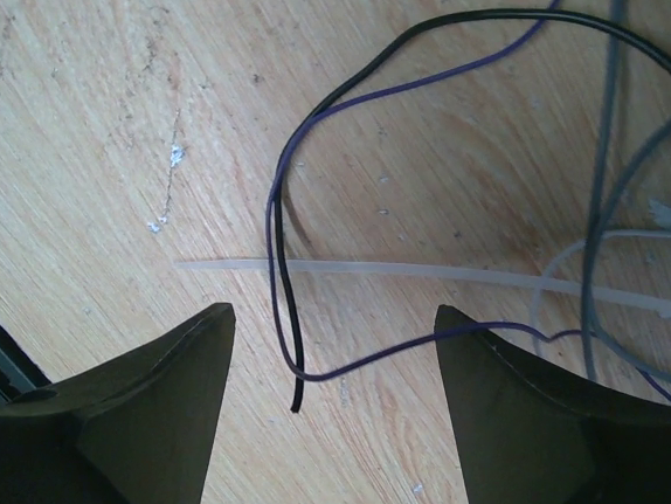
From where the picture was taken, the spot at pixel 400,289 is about 17 centimeters away.
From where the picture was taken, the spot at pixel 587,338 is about 16 centimeters away.
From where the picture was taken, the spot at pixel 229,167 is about 16 centimeters away.
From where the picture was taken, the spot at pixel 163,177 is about 17 centimeters away.
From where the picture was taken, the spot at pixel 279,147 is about 16 centimeters away.
